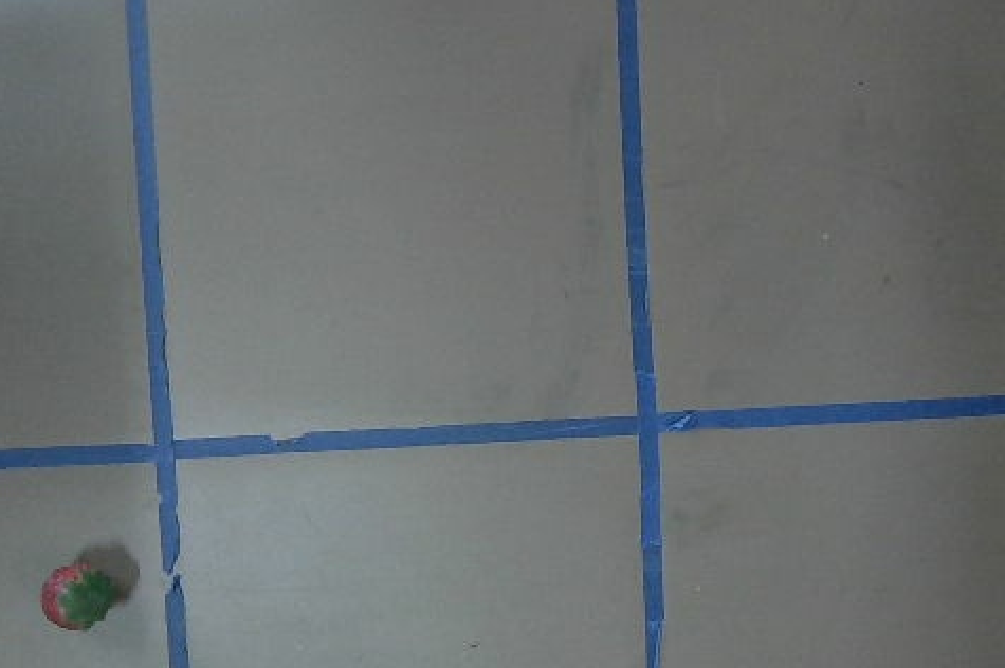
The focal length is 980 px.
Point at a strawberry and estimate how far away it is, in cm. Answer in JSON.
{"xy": [79, 592], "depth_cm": 47.0}
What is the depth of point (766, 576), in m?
0.496
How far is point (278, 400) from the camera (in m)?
0.490
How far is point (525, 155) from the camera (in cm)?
48.3
